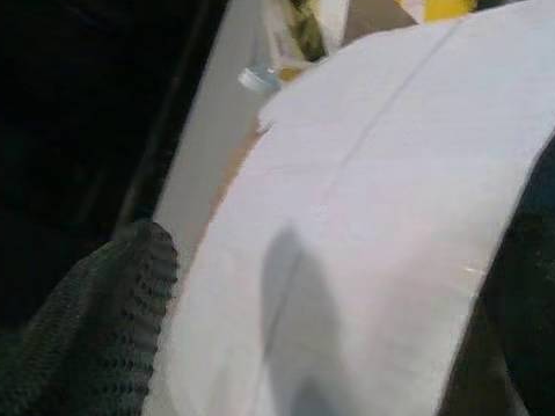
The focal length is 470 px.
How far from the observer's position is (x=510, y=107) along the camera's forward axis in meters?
0.093

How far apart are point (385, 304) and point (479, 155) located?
0.111 feet

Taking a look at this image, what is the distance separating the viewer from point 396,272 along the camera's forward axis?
3.60 inches

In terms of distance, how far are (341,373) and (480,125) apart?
0.057 metres

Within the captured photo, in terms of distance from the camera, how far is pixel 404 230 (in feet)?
0.311

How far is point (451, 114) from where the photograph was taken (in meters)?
0.106

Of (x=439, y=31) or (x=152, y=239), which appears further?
(x=439, y=31)

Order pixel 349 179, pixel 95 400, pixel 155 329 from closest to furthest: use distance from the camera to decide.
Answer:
1. pixel 95 400
2. pixel 155 329
3. pixel 349 179

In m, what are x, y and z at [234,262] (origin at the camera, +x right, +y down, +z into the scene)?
(-0.014, 0.018, 0.156)

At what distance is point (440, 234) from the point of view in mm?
87

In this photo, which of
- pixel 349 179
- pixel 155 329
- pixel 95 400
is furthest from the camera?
pixel 349 179

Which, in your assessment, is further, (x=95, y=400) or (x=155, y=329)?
(x=155, y=329)

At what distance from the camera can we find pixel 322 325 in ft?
0.342

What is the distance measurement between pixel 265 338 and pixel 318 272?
24 millimetres

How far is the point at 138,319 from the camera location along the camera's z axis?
0.083 meters

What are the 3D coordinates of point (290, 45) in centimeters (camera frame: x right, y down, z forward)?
(0.8, -10.0, 29.1)

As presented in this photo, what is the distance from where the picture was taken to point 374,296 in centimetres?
9.4

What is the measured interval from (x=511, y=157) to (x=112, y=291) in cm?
7.3

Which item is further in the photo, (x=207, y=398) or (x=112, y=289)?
(x=207, y=398)

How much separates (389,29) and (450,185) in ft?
0.388

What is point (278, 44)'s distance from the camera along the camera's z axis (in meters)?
0.314

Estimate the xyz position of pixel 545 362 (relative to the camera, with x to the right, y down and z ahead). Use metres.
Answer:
(0.043, 0.025, 0.074)
